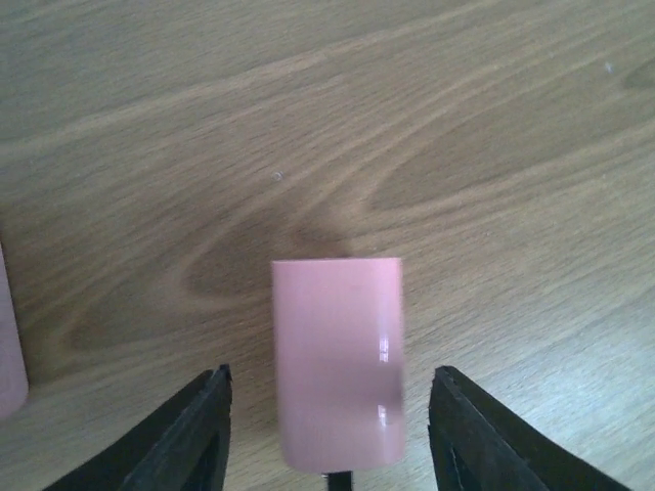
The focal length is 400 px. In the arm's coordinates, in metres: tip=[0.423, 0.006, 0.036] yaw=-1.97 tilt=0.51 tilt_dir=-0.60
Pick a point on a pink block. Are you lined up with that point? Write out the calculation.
Pink block: pixel (338, 307)
Going straight down, the gripper lands at: (329, 393)
Error right in the picture ≈ 0.001 m
Error up in the picture ≈ 0.021 m
Picture right, in the arm's axes = (cos(yaw), sin(yaw)) = (cos(-1.97), sin(-1.97)) = (-0.389, -0.921)
Picture up, in the arm's axes = (-sin(yaw), cos(yaw)) = (0.921, -0.389)
Move = error right × picture right + error up × picture up = 0.001 × (-0.389, -0.921) + 0.021 × (0.921, -0.389) = (0.019, -0.009) m
New position = tip + move = (0.423, 0.006) + (0.019, -0.009) = (0.442, -0.003) m
Distance to move = √(0.019² + (-0.009)²) = 0.021 m
Lined up (within 0.02 m)? 0.021 ≥ 0.02, so no
